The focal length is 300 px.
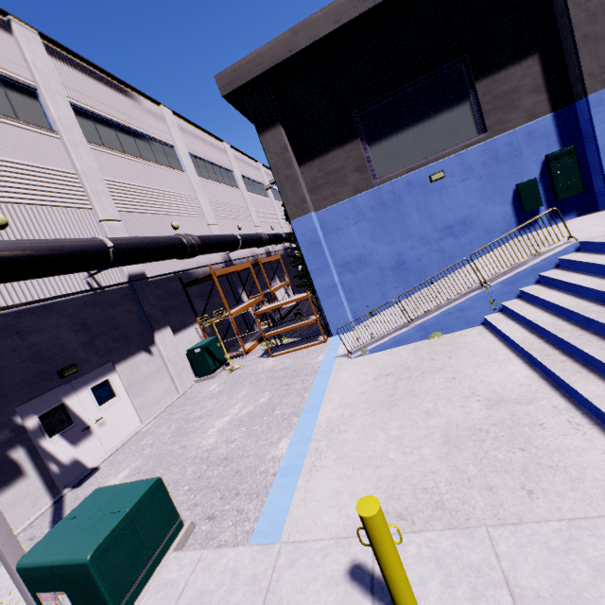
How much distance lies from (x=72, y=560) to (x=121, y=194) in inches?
527

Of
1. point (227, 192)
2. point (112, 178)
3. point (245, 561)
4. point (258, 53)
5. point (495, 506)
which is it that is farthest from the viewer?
point (227, 192)

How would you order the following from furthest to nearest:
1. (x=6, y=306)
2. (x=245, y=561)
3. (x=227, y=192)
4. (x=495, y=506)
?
(x=227, y=192) > (x=6, y=306) > (x=245, y=561) > (x=495, y=506)

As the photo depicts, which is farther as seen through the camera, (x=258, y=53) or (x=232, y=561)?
(x=258, y=53)

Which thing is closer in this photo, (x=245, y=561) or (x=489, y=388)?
(x=245, y=561)

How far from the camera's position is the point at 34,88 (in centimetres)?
1088

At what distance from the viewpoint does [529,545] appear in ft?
9.77

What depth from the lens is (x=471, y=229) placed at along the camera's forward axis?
11109mm

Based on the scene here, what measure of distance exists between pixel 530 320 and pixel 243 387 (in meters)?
8.70

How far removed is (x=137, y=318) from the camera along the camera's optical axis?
39.3ft

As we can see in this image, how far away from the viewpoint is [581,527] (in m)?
2.97

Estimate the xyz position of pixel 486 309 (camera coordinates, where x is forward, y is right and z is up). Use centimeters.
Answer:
(837, 509, -20)

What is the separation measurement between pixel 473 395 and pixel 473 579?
10.9ft

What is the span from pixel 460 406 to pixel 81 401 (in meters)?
10.3

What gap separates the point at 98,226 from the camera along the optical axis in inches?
458

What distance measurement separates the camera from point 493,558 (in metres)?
2.99

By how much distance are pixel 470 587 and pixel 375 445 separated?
2.51m

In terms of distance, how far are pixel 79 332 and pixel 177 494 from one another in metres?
6.54

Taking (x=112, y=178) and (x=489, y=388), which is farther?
(x=112, y=178)

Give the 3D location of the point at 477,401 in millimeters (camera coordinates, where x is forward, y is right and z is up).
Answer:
(5469, 3170, -1786)

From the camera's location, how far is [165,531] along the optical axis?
463 cm

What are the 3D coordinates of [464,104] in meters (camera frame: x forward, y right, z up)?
(10.41, 5.58, 6.81)

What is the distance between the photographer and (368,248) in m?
12.1
